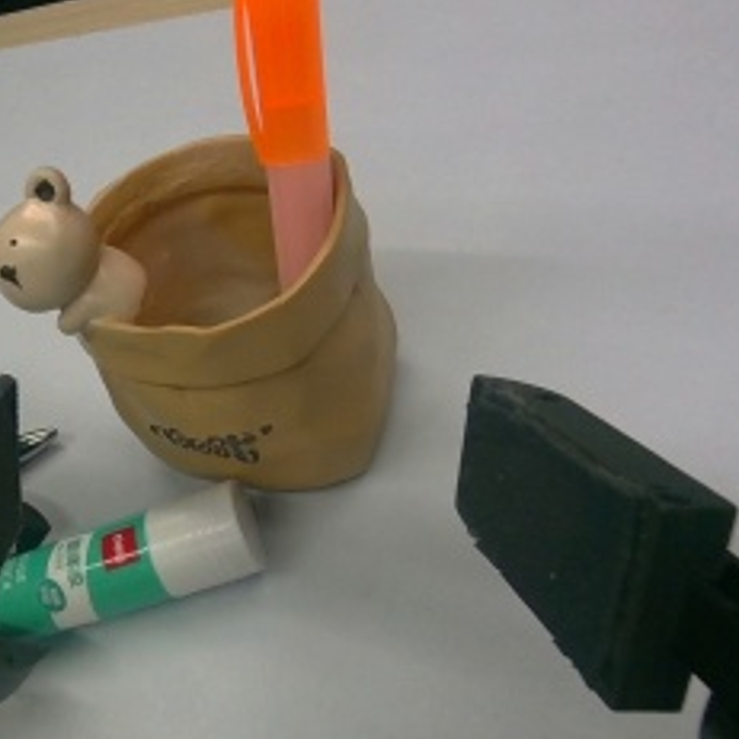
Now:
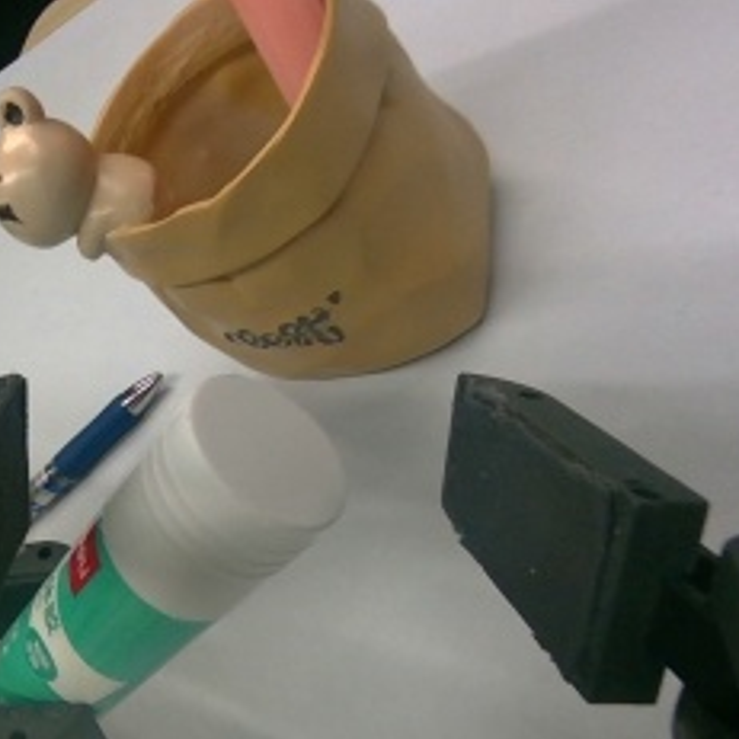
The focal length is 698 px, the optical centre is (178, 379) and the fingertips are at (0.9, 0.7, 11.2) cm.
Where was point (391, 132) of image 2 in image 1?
[352, 316]
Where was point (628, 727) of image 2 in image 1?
out of view
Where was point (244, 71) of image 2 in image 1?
[228, 204]
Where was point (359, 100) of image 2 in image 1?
[340, 288]
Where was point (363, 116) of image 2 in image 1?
[339, 300]
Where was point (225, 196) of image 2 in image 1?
[219, 332]
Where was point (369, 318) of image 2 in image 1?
[284, 451]
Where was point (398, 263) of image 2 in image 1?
[324, 417]
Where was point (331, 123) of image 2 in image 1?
[317, 300]
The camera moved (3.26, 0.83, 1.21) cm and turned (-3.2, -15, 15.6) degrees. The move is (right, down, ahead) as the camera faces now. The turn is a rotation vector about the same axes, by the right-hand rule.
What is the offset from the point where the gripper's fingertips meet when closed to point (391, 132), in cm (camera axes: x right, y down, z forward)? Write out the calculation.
Same point in image 1: (352, 316)
Lens distortion: small
Corrected for the turn = (352, 316) rotated by (3.2, 15, -15.6) degrees = (532, 192)
Disparity in x = 532 - 391 = 141 px
Pixels from centre = 532 - 178 = 354 px
Depth = (focal length · move right - pixels from centre · move ahead) / disparity = (698 · 3.26 - 354 · 1.21) / 141 = (2275.48 - 428.34) / 141 = 1847.14 / 141 = 13.1 cm
Right of the camera = (x - centre x) · depth / focal length = (391 - 178) · 13.1 / 698 = 4.0 cm
Down from the camera = (y - centre y) · depth / focal length = (132 - 379) · 13.1 / 698 = -4.6 cm
Offset = (right, down, depth) - fingertips = (4.0, -4.6, 13.1) - (0.9, 0.7, 11.2) = (3.1, -5.3, 1.9) cm
Is that point where the fingertips would close? no
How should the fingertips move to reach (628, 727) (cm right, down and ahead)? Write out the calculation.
Same point in image 1: out of view, so can't triangulate
Estimated depth ≈ 11.6 cm
Right of the camera ≈ 7.6 cm
Down from the camera ≈ 5.9 cm
Offset = (right, down, depth) - fingertips = (7.6, 5.9, 11.6) - (0.9, 0.7, 11.2) = (6.7, 5.2, 0.4) cm
Is that point where the fingertips would close? no
